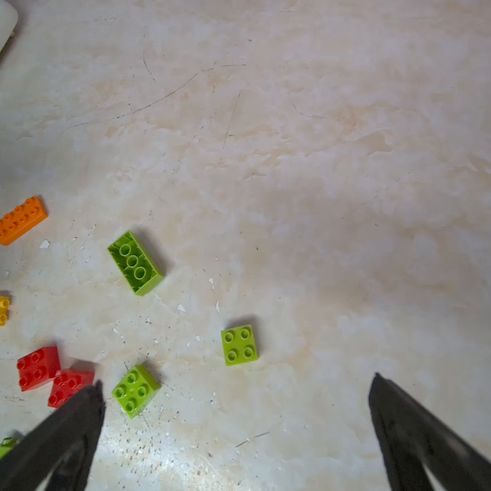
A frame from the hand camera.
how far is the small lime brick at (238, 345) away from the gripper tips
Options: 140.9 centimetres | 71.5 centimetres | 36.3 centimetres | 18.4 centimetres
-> 18.4 centimetres
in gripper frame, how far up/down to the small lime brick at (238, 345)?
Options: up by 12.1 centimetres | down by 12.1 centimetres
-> down by 12.1 centimetres
